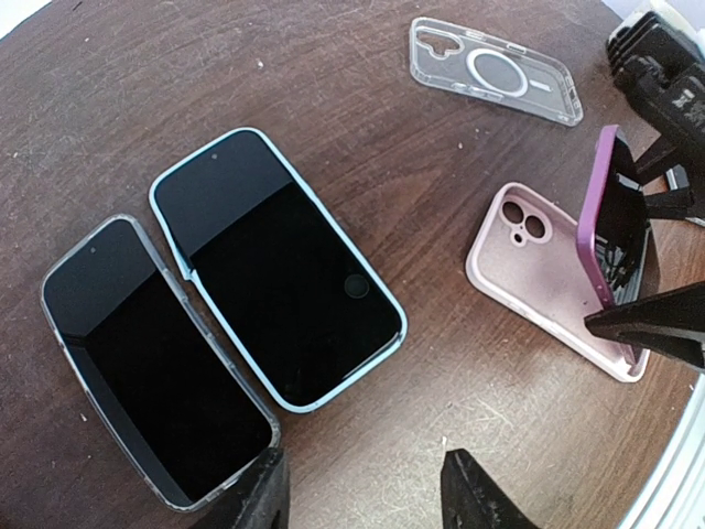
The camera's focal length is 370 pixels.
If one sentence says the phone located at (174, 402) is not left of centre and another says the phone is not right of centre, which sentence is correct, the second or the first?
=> The second.
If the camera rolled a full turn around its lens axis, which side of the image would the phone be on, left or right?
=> Left.
